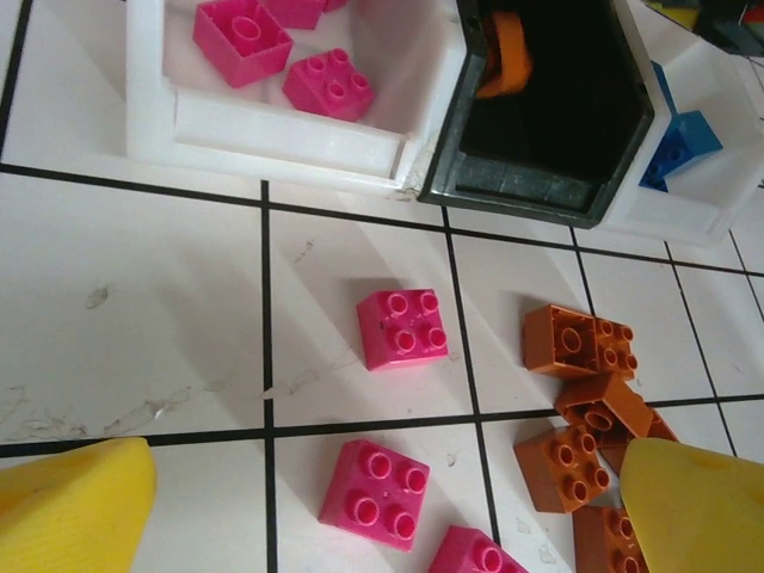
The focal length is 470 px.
1. In the camera image, the magenta pink lego at (242, 41) is absent from which side of the pink brick at (468, 549): right or left?
Right
2. If the arm swaps the places of the pink brick at (468, 549) and the magenta pink lego at (242, 41), which way does the magenta pink lego at (242, 41) travel in the image, right or left?
Right
3. If the picture were mirrored top-to-bottom, would the magenta pink lego at (242, 41) then sit nearer the bottom edge than the pink brick at (468, 549)?
Yes
